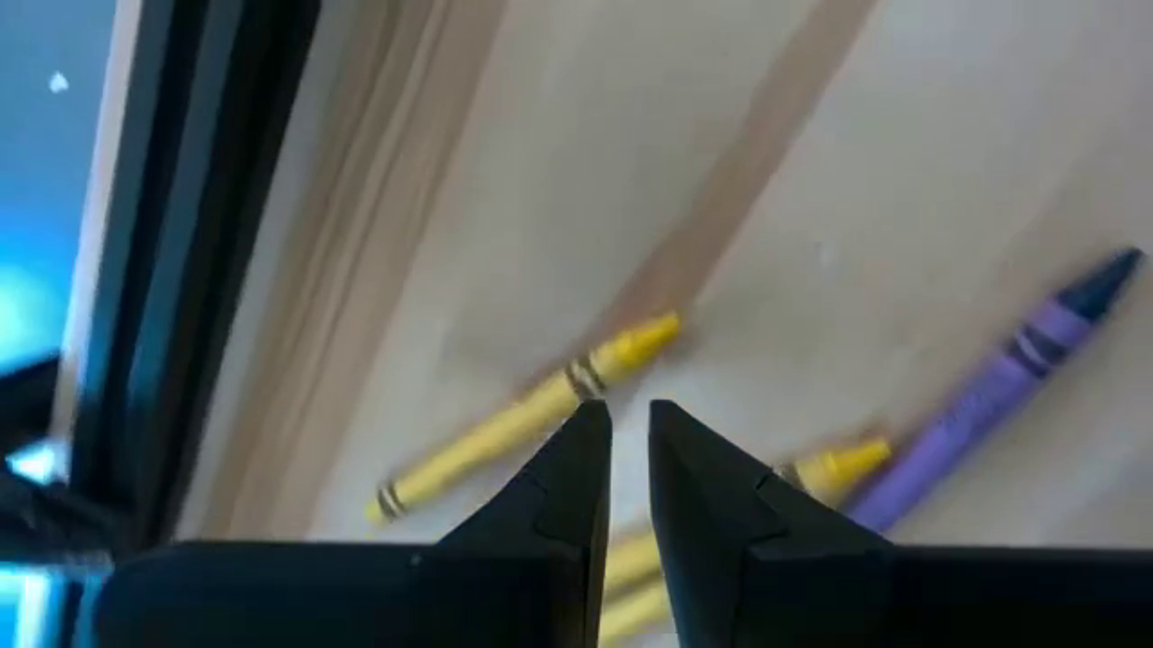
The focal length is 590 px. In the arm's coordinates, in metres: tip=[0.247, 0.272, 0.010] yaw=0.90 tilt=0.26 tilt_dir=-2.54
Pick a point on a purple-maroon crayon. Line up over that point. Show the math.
Purple-maroon crayon: pixel (1002, 386)
Spot straight below the gripper: (647, 395)
Offset right in the image ~ 0.066 m
Offset up in the image ~ 0.009 m
Image right, in the arm's axes = (cos(yaw), sin(yaw)) = (cos(0.90), sin(0.90)) = (0.622, 0.783)
Image up, in the arm's axes = (-sin(yaw), cos(yaw)) = (-0.783, 0.622)
Move = offset right * image right + offset up * image up = 0.066 * (0.622, 0.783) + 0.009 * (-0.783, 0.622) = (0.034, 0.057) m
Goal = tip + move = (0.247, 0.272) + (0.034, 0.057) = (0.281, 0.329) m
Length of the move = sqrt(0.034**2 + 0.057**2) = 0.066 m
Lined up before moving (within 0.02 m)? 0.066 >= 0.02, so no
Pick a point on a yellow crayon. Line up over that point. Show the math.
Yellow crayon: pixel (602, 368)
Spot straight below the gripper: (647, 395)
Offset right in the image ~ -0.009 m
Offset up in the image ~ 0.007 m
Image right, in the arm's axes = (cos(yaw), sin(yaw)) = (cos(0.90), sin(0.90)) = (0.622, 0.783)
Image up, in the arm's axes = (-sin(yaw), cos(yaw)) = (-0.783, 0.622)
Move = offset right * image right + offset up * image up = -0.009 * (0.622, 0.783) + 0.007 * (-0.783, 0.622) = (-0.011, -0.003) m
Goal = tip + move = (0.247, 0.272) + (-0.011, -0.003) = (0.236, 0.269) m
Length of the move = sqrt((-0.011)**2 + (-0.003)**2) = 0.011 m
Lined up before moving (within 0.02 m)? 0.011 < 0.02, so yes
